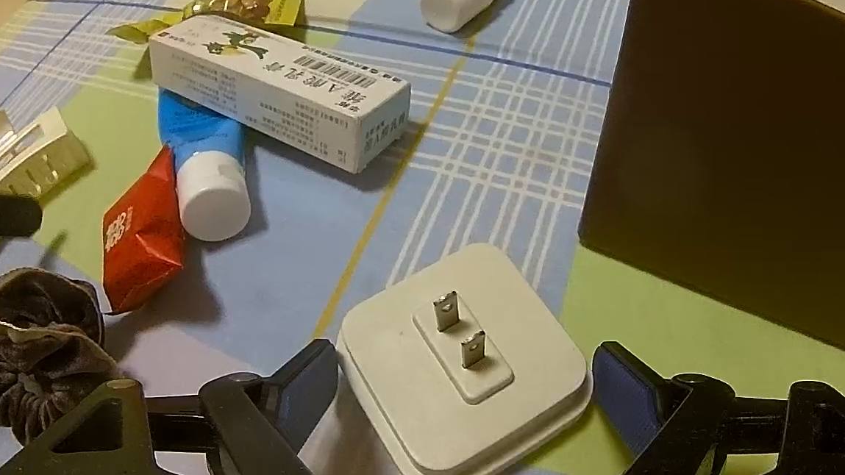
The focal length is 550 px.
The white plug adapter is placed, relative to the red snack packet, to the right in this shot.
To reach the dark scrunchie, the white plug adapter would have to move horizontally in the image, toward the left.
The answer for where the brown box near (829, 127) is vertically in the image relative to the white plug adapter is up.
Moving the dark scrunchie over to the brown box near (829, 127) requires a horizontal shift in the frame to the right.
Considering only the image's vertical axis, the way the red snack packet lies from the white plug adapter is up.
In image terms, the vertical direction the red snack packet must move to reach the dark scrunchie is down.
